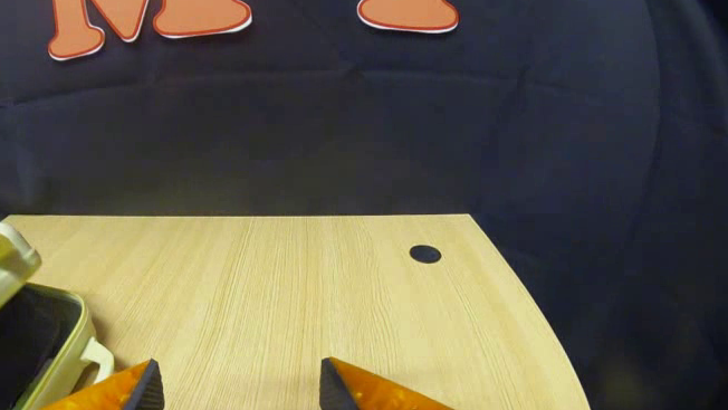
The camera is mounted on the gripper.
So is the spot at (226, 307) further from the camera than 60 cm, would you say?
No
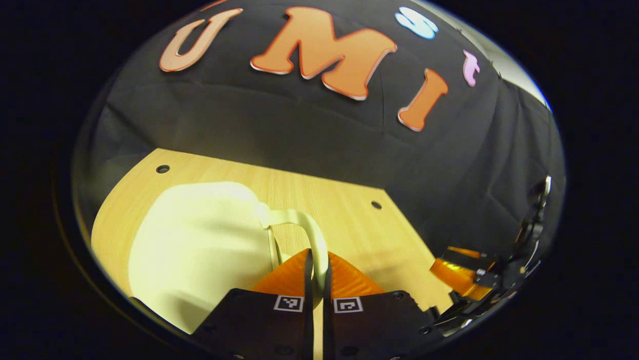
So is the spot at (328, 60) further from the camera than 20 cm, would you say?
Yes
